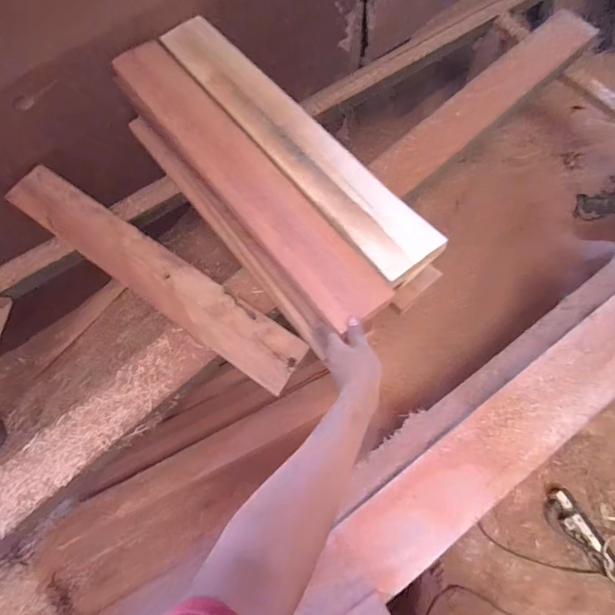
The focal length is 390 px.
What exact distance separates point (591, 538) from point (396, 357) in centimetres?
84.7

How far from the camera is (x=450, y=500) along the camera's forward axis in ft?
2.05

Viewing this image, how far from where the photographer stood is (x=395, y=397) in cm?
92.3

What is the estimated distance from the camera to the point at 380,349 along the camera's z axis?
953 millimetres

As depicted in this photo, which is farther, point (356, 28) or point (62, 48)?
point (356, 28)

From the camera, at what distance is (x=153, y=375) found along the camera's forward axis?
2.528 ft

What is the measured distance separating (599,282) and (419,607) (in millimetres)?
964

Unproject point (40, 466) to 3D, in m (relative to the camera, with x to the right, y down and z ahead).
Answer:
(-0.503, 0.300, 0.728)

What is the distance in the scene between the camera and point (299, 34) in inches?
44.17

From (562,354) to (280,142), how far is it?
651 mm

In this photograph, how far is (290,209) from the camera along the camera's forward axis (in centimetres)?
66.6

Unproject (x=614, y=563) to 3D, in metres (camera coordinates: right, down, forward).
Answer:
(0.875, 0.730, 1.104)

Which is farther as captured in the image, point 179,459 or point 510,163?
point 510,163

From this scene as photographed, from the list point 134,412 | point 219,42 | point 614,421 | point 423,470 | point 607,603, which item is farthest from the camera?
point 614,421

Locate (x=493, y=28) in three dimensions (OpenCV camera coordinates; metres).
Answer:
(0.539, -0.808, 1.119)

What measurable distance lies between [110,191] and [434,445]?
1085mm

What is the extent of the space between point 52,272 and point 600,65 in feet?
6.77

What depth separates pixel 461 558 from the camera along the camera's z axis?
3.862 ft

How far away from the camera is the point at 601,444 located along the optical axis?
1.29 meters

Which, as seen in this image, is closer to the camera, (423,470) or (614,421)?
(423,470)

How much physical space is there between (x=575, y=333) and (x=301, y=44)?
41.73 inches

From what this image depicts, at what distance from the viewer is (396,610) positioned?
1050 mm

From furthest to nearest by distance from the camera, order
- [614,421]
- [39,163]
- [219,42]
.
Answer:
[614,421]
[39,163]
[219,42]
